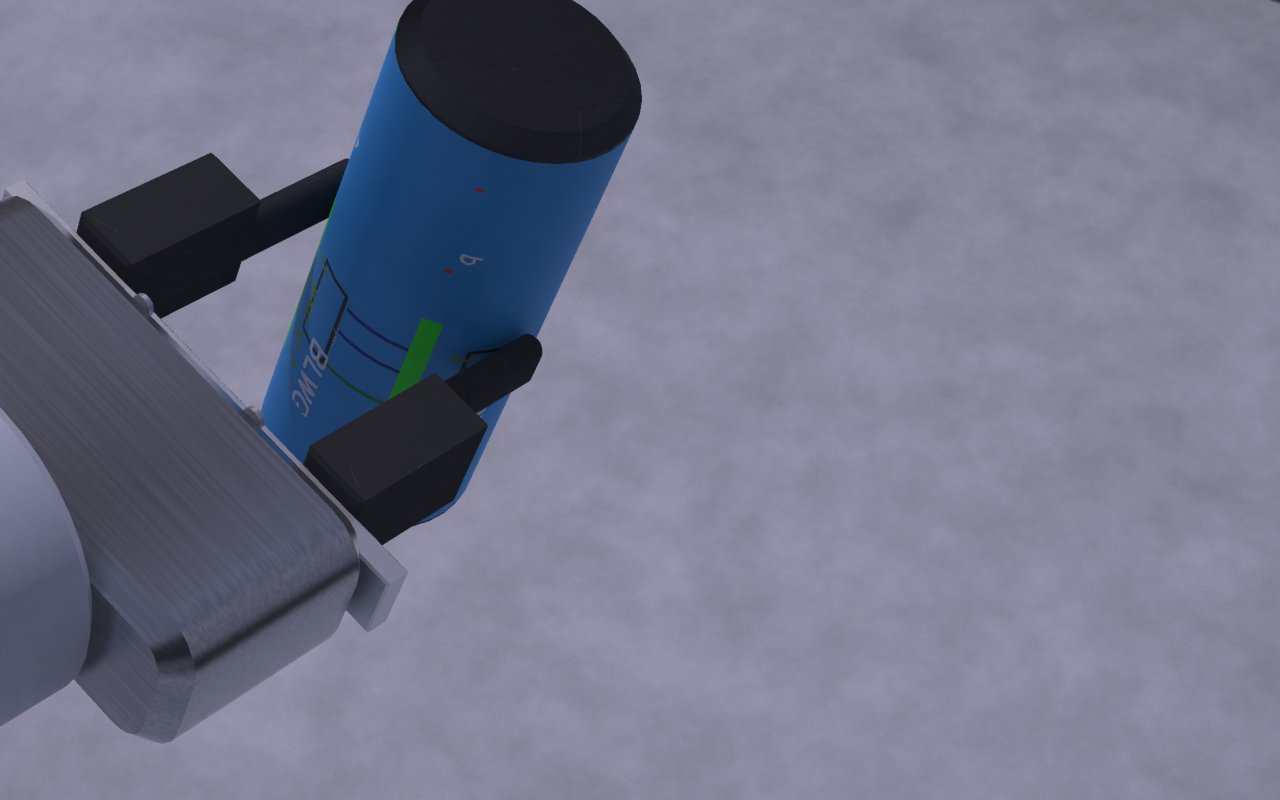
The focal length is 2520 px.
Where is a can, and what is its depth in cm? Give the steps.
Position in the image: (454, 206)
Endpoints: (336, 196), (564, 277)
Span in pixels = √((564 − 336)² + (277 − 196)²) = 242 px
Actual span ≈ 5.2 cm
Distance from the camera = focal length × actual span ÷ span in pixels = 2520 × 5.2 ÷ 242 = 54.1 cm
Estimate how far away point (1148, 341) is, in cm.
159.2
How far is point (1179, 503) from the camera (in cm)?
150.6
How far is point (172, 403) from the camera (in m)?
0.49
